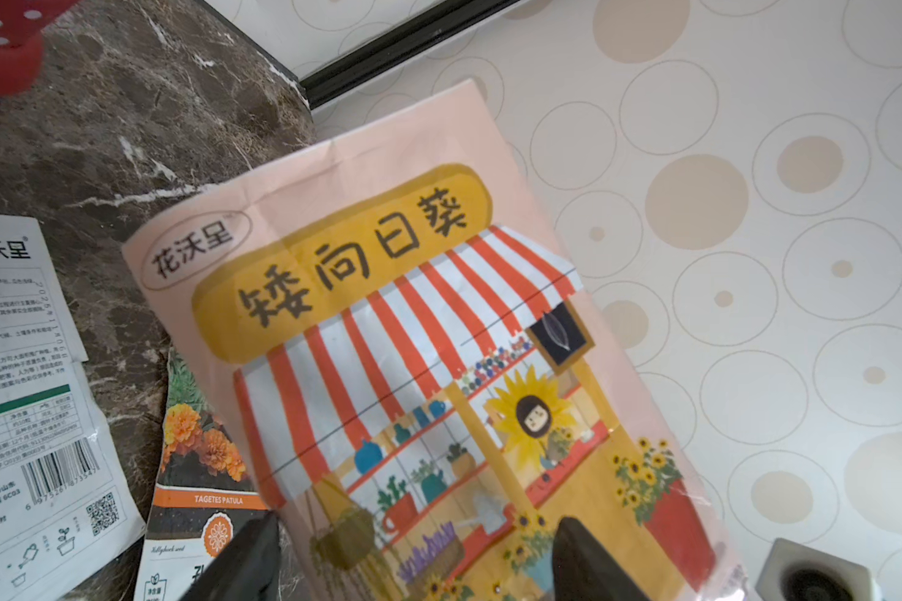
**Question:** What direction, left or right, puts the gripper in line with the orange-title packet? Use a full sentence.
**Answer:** Relative to the end effector, the orange-title packet falls on the left.

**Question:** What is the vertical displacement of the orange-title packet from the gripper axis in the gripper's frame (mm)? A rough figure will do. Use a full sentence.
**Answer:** The gripper's vertical error to the orange-title packet, expressed in its own frame, is 46 millimetres up.

